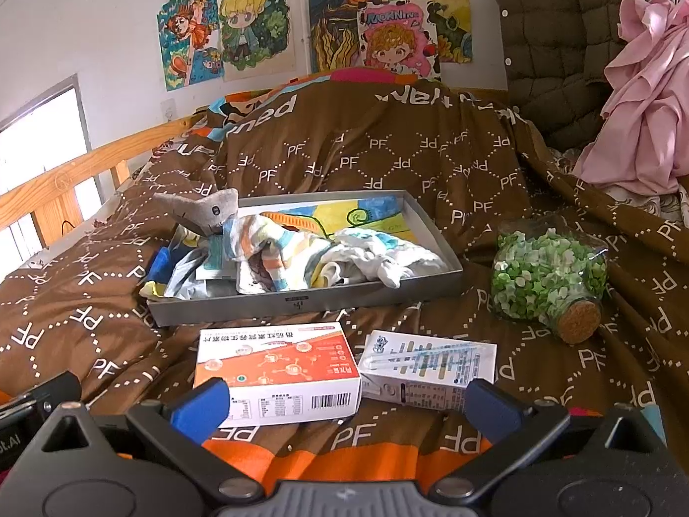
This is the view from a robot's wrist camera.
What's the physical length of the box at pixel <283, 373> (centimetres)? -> About 12 centimetres.
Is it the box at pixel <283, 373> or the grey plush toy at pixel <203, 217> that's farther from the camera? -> The grey plush toy sits farther back.
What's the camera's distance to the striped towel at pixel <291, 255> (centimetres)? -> Roughly 36 centimetres.
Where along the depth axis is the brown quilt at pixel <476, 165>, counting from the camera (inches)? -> 23 inches from the camera.
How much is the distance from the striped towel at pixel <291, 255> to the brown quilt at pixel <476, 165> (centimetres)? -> Looks like 39 centimetres.
